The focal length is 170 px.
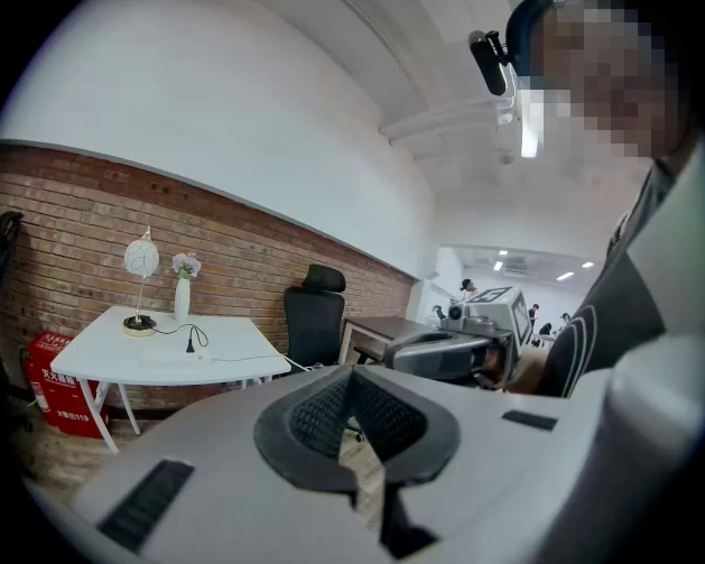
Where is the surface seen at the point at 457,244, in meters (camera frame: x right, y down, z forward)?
(1.728, -0.606, 2.482)

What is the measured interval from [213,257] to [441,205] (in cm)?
329.9

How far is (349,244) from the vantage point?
1419 mm

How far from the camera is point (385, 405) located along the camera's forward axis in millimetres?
72

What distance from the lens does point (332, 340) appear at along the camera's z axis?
1.29 meters

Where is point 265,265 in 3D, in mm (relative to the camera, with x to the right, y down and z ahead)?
(-576, -111, 1040)

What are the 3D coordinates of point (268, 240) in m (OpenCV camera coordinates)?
(-0.553, -0.273, 1.029)

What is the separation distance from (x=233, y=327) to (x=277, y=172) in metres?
0.93

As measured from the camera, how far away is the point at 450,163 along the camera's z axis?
1933 millimetres

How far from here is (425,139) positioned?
1662 millimetres

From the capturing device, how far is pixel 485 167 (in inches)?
73.42

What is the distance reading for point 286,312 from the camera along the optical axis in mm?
1059

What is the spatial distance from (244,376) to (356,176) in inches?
61.61

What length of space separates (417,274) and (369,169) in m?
1.75

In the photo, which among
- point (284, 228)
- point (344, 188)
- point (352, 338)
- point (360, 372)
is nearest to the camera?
point (360, 372)

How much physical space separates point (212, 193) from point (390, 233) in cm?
166.2

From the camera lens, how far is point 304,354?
1.10 metres

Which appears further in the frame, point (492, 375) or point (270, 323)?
point (270, 323)

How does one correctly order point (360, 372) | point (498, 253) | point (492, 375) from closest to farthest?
point (360, 372) < point (492, 375) < point (498, 253)

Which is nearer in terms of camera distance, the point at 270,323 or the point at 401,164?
the point at 270,323

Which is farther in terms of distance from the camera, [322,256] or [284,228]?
[322,256]

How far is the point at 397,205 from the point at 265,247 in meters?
1.55

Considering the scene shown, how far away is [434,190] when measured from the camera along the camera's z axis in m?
2.66
